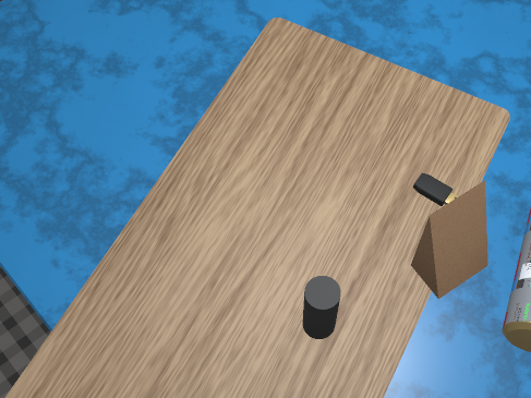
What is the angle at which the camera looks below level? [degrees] 60
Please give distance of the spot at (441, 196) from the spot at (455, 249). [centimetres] 7.5
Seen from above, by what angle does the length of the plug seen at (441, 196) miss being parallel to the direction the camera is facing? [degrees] 51
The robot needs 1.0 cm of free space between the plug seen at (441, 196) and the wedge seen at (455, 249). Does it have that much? yes
